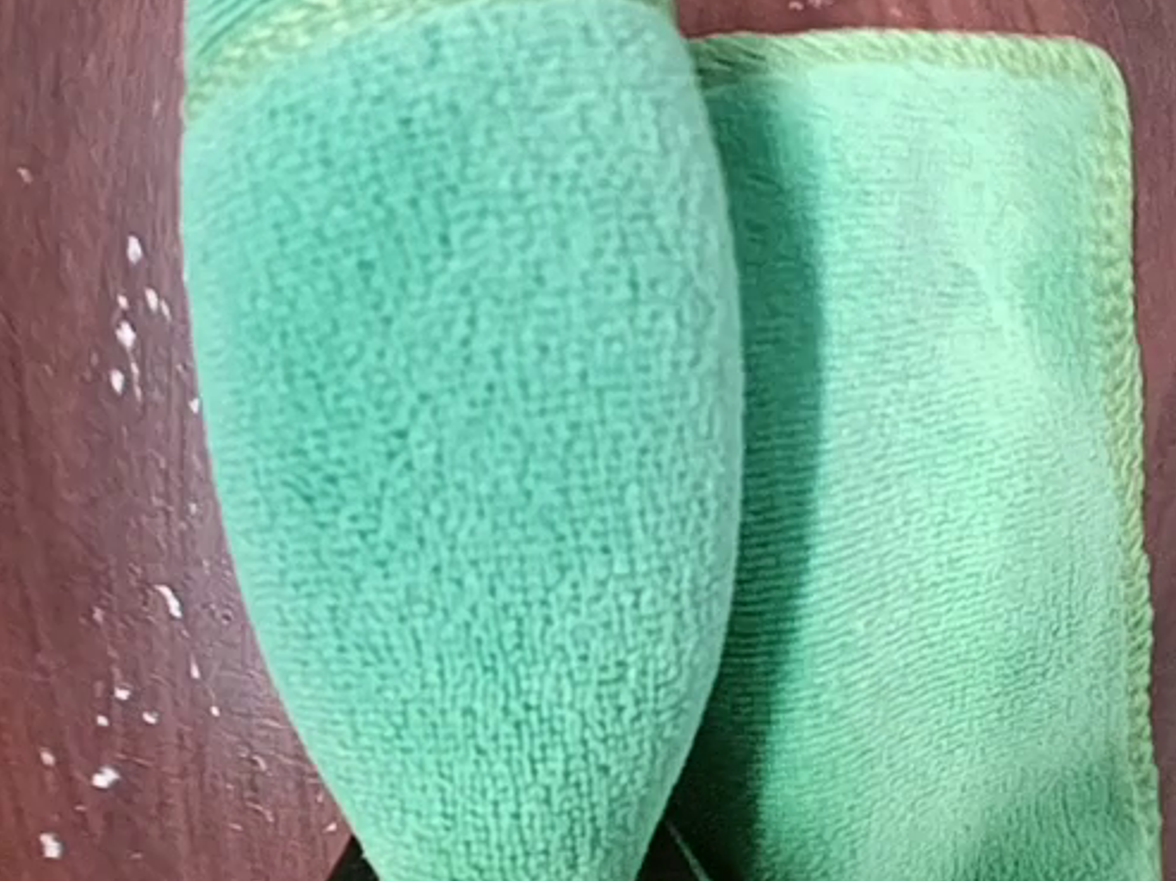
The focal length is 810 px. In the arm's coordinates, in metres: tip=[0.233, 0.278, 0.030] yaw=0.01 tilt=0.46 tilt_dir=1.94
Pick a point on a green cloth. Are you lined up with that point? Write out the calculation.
Green cloth: pixel (471, 292)
Spot straight below the gripper: (540, 736)
Gap right in the image ≈ 0.005 m (measured parallel to the ground, though from here the point appears left of the landing spot)
Gap up in the image ≈ 0.060 m
Image right, in the arm's axes = (cos(yaw), sin(yaw)) = (cos(0.01), sin(0.01)) = (1.000, 0.010)
Image up, in the arm's axes = (-sin(yaw), cos(yaw)) = (-0.010, 1.000)
Move = gap right × image right + gap up × image up = 0.005 × (1.000, 0.010) + 0.060 × (-0.010, 1.000) = (0.004, 0.060) m
New position = tip + move = (0.233, 0.278) + (0.004, 0.060) = (0.237, 0.338) m
Distance to move = √(0.004² + 0.060²) = 0.060 m
Lined up (within 0.02 m)? 0.060 ≥ 0.02, so no
